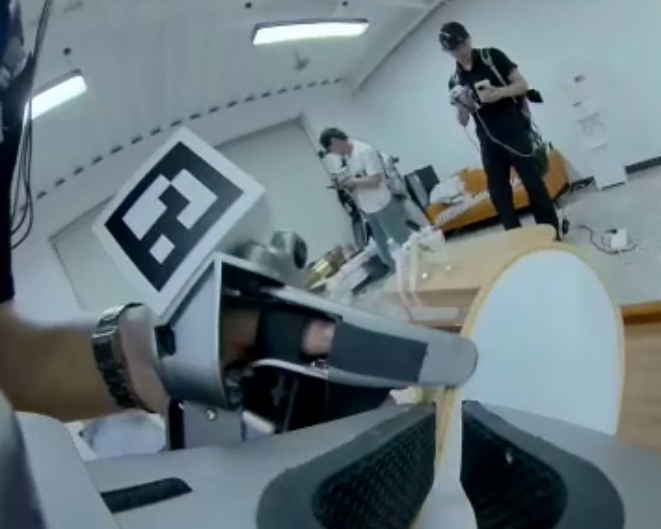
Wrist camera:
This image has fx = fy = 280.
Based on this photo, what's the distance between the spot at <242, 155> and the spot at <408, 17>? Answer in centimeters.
Roughly 263.5 centimeters.
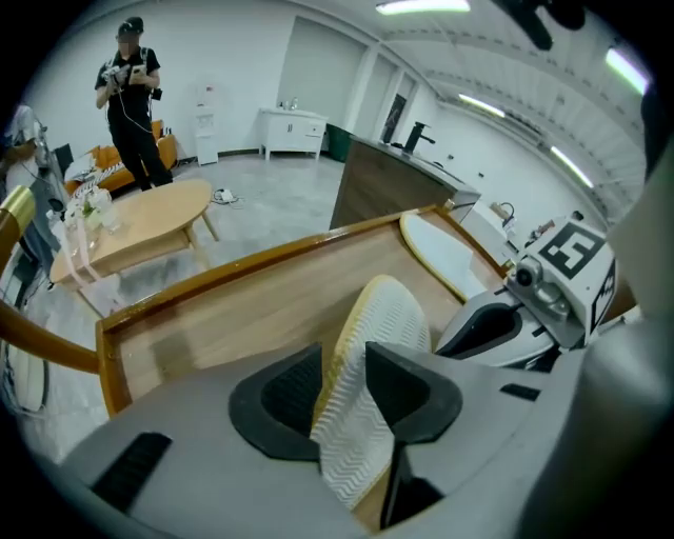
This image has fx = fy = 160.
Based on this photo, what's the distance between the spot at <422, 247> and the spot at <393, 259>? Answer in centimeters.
Roughly 6.5 centimeters.
